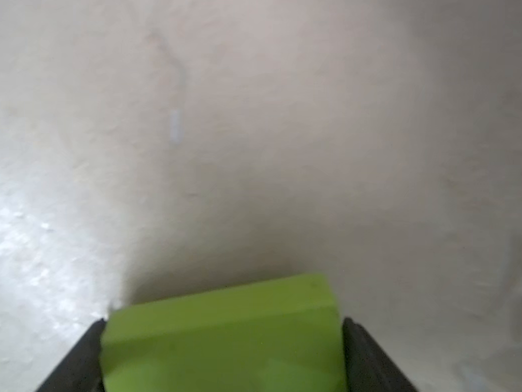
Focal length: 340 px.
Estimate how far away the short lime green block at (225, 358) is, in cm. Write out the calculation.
Physical size: about 5.9 cm
Opposite edges: (104, 382), (341, 337)
Apparent size = sqrt((341 - 104)^2 + (382 - 337)^2) = 241 px
Depth = focal length * physical size / apparent size = 340 * 5.9 / 241 = 8.3 cm
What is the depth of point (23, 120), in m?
0.097
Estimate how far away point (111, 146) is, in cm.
9.9
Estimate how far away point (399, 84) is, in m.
0.102
